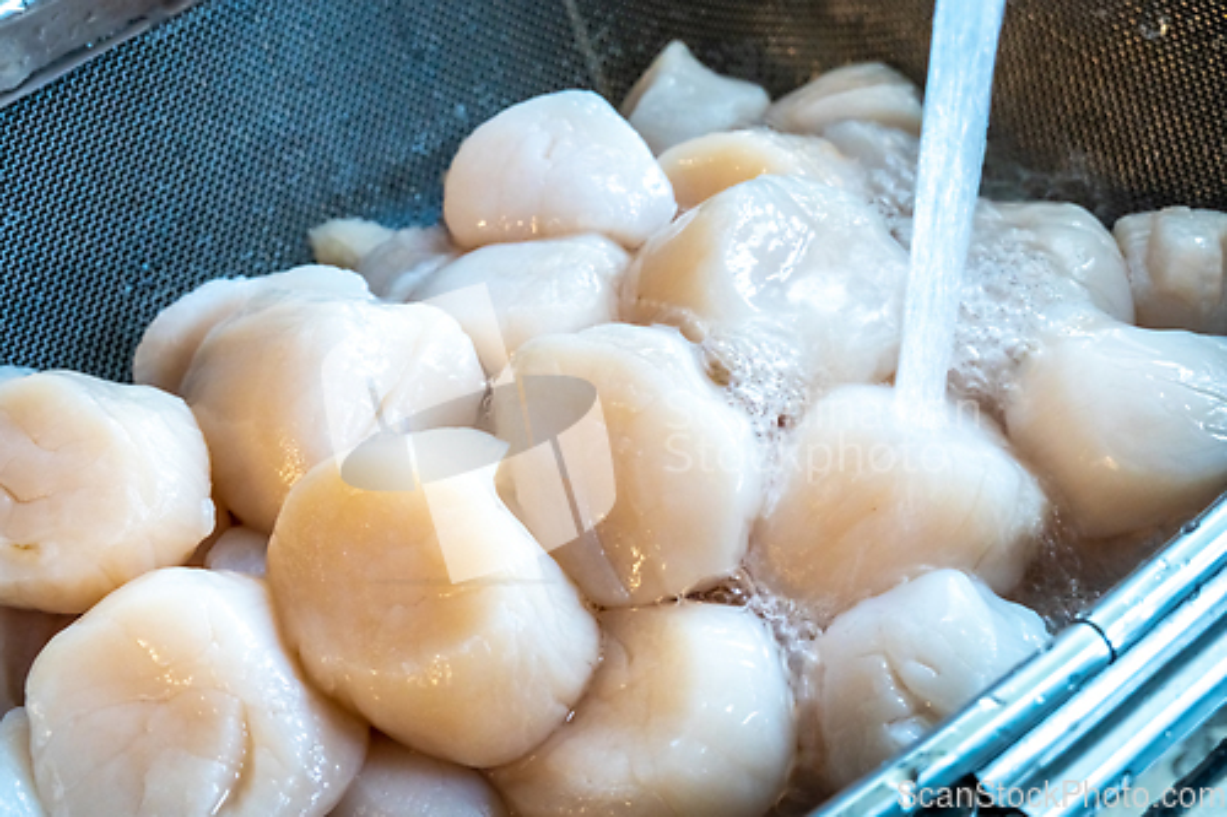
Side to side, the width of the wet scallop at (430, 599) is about 2in.
